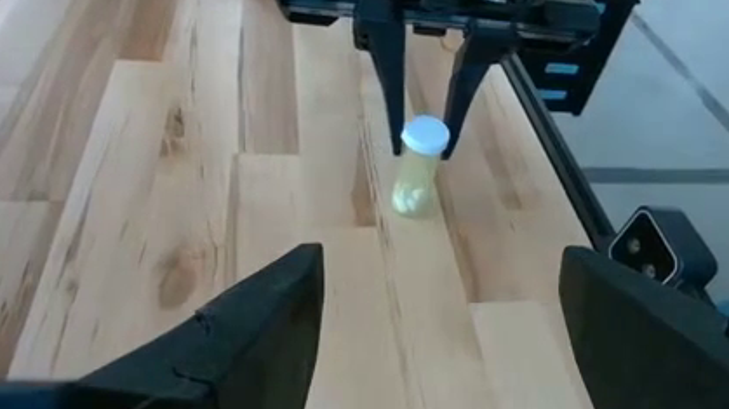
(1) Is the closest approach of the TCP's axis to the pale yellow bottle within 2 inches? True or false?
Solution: True
